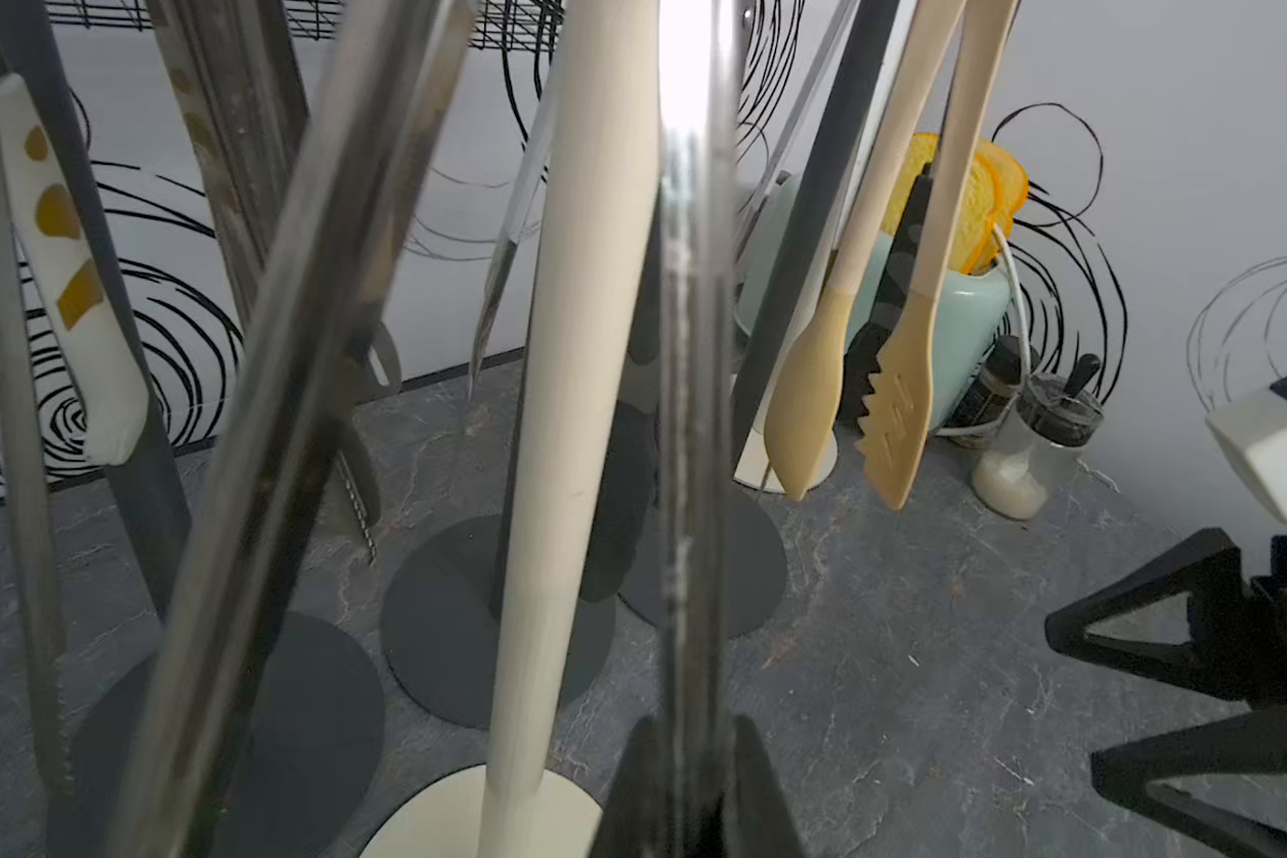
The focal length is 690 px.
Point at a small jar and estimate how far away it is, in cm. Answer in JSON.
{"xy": [1020, 470], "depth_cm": 59.4}
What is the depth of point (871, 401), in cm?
34.4
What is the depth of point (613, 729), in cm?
39.7
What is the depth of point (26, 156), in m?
0.145
